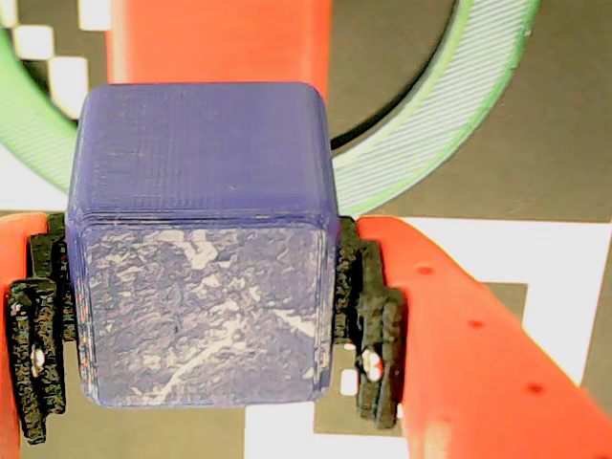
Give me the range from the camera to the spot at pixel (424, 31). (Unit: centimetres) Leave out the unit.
8.8
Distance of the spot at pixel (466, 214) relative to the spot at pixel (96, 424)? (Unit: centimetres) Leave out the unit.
7.9
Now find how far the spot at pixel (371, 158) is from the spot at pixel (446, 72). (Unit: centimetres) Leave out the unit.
1.7
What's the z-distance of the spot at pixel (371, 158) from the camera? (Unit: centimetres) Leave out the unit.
9.6
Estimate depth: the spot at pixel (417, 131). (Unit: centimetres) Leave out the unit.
9.4
